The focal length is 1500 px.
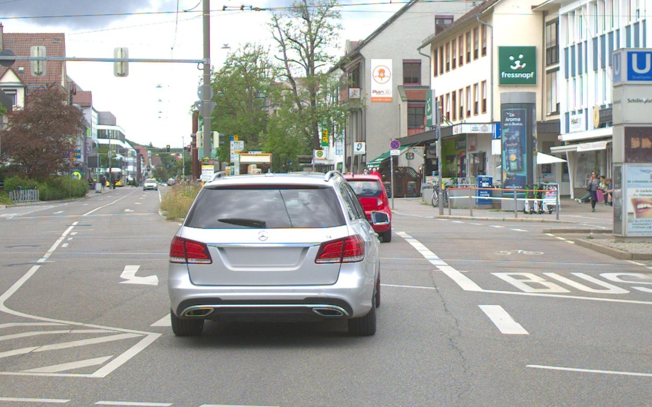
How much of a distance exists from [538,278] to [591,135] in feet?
167

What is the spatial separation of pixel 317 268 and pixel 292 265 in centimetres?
24

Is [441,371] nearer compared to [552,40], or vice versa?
[441,371]

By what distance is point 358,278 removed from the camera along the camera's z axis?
12.3 metres

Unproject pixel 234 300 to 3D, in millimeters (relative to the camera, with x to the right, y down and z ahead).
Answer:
(-741, 780, 12172)

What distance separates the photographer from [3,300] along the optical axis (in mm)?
18162

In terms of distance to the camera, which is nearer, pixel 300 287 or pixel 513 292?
pixel 300 287

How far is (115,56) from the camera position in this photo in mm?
52731

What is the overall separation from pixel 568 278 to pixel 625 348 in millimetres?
8653

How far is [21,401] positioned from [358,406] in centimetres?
224

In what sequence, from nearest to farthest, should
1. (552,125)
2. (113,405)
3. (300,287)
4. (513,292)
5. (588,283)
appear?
(113,405) → (300,287) → (513,292) → (588,283) → (552,125)

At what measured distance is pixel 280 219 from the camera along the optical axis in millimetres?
12328

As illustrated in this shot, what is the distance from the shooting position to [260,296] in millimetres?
12149

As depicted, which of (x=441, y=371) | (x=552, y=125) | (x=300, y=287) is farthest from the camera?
(x=552, y=125)

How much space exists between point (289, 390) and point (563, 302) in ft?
24.2

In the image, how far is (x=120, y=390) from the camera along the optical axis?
409 inches

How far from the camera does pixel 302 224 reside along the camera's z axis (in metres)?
12.2

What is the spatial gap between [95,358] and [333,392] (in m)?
2.75

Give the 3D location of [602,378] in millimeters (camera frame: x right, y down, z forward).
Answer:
(2025, 1277, 11022)

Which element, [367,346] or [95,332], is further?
[95,332]

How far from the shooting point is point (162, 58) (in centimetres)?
5313

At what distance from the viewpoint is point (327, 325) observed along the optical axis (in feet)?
40.6

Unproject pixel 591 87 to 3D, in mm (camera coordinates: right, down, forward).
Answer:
(12658, -5494, 71437)
